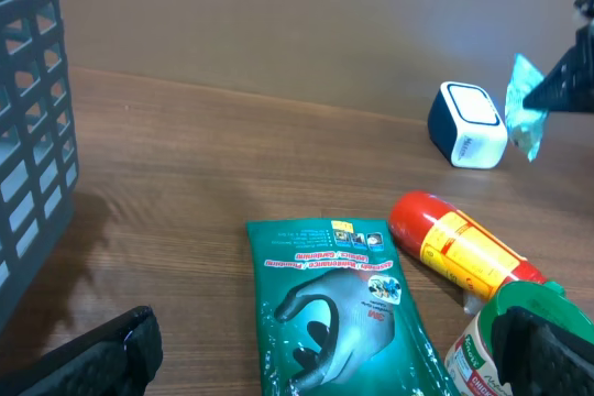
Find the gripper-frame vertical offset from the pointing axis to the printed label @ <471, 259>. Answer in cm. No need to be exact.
The gripper should go 10 cm down.
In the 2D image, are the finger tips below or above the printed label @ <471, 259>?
The finger tips appear below the printed label @ <471, 259> in the 2D image.
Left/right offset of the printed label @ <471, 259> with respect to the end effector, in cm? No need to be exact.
Around 11 cm to the right.
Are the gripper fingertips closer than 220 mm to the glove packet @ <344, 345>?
Yep
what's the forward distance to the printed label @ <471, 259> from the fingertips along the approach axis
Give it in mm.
171 mm from the fingertips.
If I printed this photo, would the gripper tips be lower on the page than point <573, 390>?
Nope.
